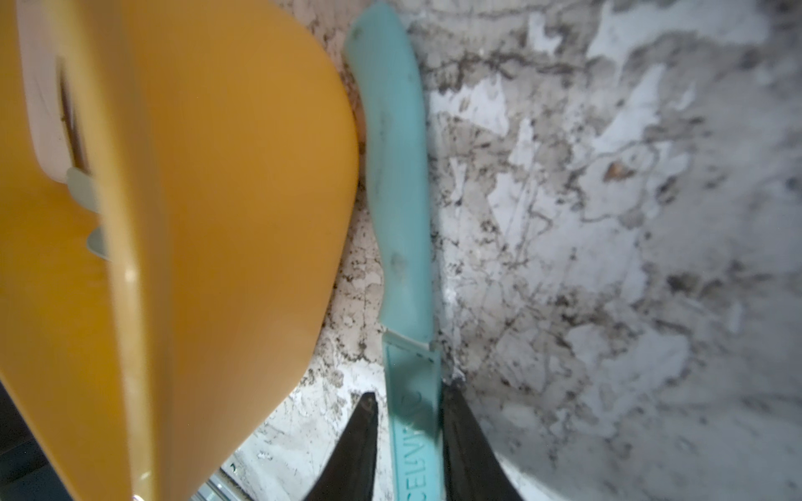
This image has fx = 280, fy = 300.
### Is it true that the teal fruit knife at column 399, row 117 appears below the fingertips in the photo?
no

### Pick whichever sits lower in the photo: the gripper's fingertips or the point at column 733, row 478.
the point at column 733, row 478

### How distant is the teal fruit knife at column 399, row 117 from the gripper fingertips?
85 millimeters

